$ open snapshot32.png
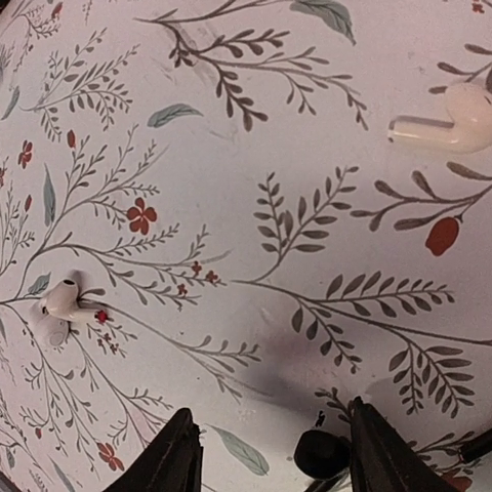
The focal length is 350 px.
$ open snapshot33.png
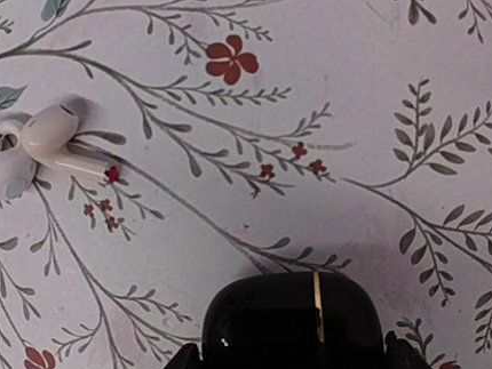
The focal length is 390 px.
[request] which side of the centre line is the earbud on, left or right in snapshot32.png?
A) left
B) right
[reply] B)
